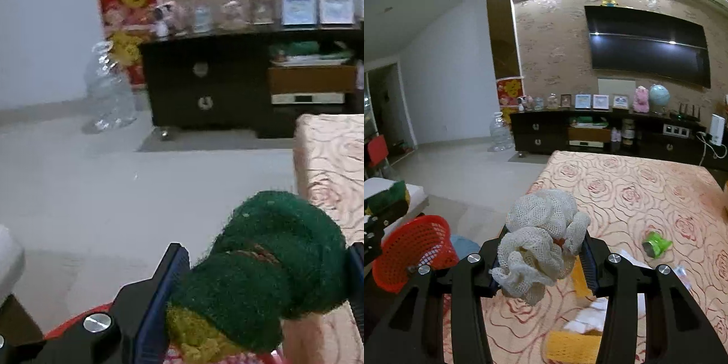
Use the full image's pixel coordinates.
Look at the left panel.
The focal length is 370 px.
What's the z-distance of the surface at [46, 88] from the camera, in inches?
Estimated at 86.9 in.
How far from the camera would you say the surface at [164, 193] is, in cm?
Its depth is about 128.7 cm.
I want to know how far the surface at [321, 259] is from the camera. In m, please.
The camera is 0.103 m from the surface at [321, 259].
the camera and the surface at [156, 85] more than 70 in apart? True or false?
false
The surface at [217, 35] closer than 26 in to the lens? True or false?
false
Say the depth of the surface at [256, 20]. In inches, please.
About 52.2 in.
